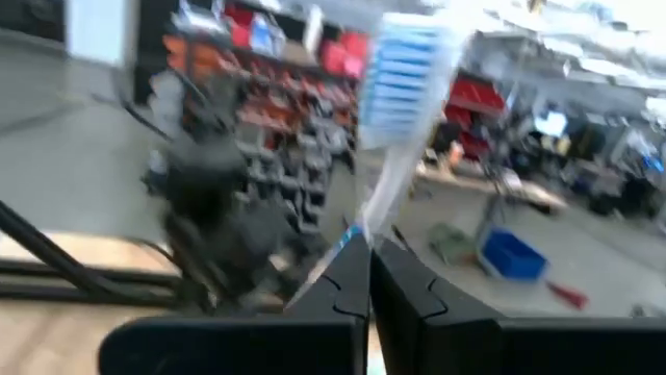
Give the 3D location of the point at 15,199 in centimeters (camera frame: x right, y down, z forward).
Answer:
(-192.8, 6.5, 199.6)

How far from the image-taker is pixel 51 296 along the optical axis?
1.664ft

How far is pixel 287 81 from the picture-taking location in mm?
2017

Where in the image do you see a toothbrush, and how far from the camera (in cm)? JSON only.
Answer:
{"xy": [401, 99], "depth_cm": 9.6}

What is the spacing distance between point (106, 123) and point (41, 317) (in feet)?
11.97

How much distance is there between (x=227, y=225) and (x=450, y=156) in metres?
2.61

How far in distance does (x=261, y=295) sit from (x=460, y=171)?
2.41 meters

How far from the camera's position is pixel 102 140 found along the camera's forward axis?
306.6 cm

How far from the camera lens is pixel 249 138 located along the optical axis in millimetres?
2117

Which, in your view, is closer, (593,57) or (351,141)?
(351,141)

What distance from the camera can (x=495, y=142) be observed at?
4.32 m

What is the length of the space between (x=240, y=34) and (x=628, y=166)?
5410 millimetres

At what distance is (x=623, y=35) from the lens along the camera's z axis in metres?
4.17

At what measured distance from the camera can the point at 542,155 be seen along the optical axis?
4.67m

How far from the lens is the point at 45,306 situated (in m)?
0.50

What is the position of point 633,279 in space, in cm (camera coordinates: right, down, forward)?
(304.4, 92.8, 338.2)

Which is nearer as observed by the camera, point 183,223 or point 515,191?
point 183,223

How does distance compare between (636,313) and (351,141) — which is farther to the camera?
(636,313)
